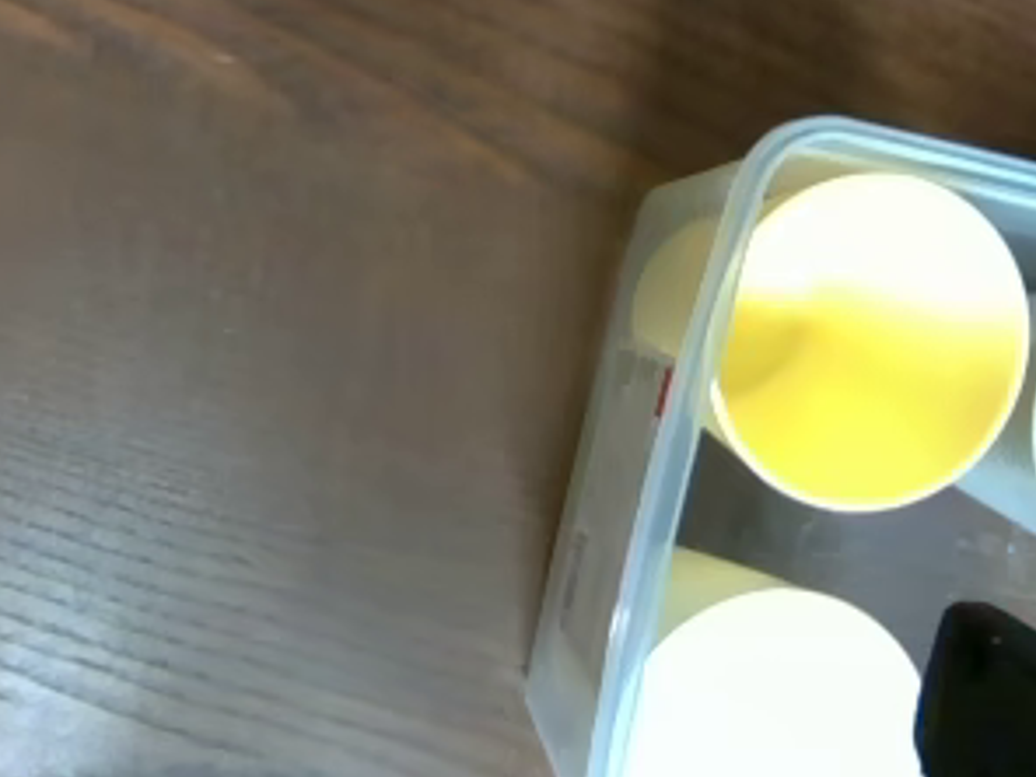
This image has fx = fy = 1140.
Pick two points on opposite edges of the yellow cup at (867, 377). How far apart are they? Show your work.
Real size ≈ 7.9 cm
Endpoints: (838, 508), (912, 180)
Size in pixels = sqrt((912 - 838)^2 + (508 - 180)^2) = 336 px
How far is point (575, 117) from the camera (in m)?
0.335
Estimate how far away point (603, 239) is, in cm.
33.7
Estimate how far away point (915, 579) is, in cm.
35.2
